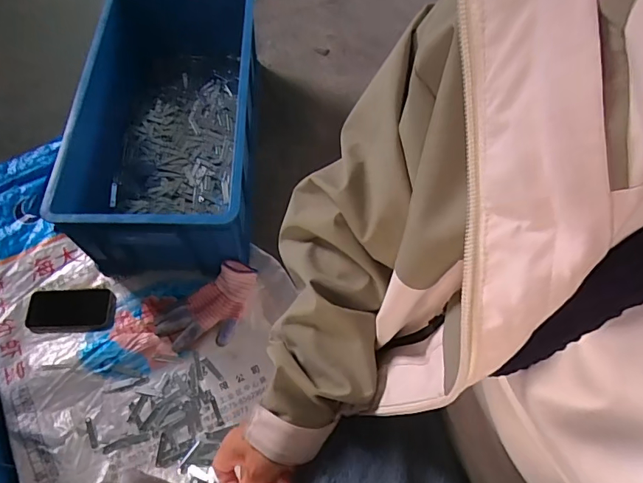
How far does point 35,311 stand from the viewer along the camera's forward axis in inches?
29.97

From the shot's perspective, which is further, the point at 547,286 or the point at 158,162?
the point at 158,162

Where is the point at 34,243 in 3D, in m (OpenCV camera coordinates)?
(-0.579, 0.004, 0.854)

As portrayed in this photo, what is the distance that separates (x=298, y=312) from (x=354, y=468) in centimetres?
12.2

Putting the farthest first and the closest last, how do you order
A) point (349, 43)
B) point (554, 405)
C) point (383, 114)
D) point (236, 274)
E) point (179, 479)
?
point (349, 43), point (236, 274), point (179, 479), point (383, 114), point (554, 405)

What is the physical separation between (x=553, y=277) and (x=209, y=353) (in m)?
0.665

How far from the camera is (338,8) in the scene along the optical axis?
3.909 ft

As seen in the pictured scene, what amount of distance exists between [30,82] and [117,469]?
0.865 meters

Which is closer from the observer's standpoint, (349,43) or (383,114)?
(383,114)

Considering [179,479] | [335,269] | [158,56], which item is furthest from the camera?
[158,56]

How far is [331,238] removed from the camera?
0.350 m

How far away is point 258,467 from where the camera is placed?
342mm

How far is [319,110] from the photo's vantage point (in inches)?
39.92

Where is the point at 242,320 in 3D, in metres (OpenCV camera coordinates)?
(-0.139, 0.138, 0.773)

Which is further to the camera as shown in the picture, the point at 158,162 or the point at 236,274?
the point at 158,162

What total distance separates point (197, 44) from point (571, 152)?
100.5 centimetres

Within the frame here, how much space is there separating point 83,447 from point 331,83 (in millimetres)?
885

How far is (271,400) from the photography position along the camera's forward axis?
0.335 m

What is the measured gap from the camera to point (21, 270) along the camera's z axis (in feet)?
2.630

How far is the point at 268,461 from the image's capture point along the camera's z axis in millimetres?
338

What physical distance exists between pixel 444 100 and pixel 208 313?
2.126ft

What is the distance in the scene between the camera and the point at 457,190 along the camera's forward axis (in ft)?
0.710

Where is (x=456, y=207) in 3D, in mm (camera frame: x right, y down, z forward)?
(63, -16, 219)
